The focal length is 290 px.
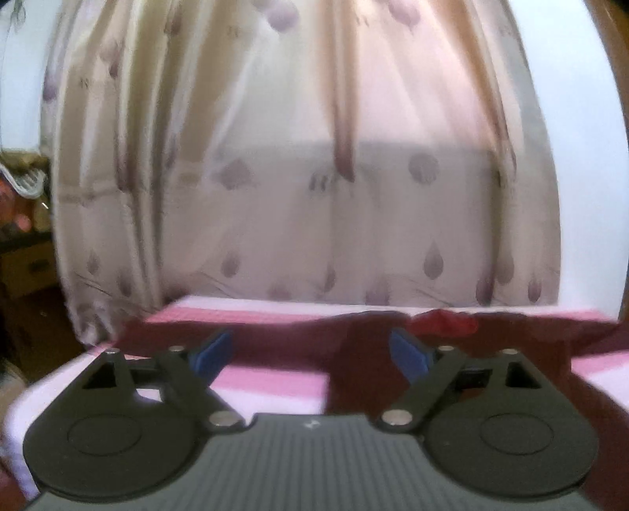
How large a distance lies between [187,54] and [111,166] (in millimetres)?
400

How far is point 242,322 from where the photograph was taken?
59.9 centimetres

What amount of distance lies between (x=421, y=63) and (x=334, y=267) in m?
0.57

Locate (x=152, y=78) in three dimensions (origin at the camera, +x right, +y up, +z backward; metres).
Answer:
(-0.431, 0.493, -0.594)

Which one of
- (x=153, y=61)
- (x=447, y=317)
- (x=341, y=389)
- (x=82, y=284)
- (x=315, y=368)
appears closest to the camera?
(x=341, y=389)

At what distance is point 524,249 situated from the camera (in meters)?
0.60

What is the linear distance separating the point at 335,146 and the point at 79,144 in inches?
33.34

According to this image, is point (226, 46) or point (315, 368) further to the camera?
point (226, 46)

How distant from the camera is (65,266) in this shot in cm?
70.5

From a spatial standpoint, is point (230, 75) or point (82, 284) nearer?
point (230, 75)

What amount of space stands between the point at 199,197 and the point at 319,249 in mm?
328

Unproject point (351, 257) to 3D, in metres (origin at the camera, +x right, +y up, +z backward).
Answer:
(0.094, 0.007, -0.685)

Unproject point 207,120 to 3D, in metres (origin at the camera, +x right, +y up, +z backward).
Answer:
(-0.259, 0.348, -0.640)

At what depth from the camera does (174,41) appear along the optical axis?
1.871 feet

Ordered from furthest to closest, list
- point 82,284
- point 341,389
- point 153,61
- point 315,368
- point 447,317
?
point 82,284 > point 153,61 > point 447,317 > point 315,368 > point 341,389

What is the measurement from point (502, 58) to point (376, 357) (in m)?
0.80

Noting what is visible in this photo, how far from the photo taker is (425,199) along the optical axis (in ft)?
2.11

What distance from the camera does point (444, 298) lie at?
0.68 m

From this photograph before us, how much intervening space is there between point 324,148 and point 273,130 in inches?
5.30

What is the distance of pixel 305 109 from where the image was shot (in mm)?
642

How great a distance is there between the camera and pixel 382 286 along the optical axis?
2.296 feet

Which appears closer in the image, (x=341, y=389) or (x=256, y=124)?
(x=341, y=389)

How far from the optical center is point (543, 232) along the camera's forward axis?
59.4 cm
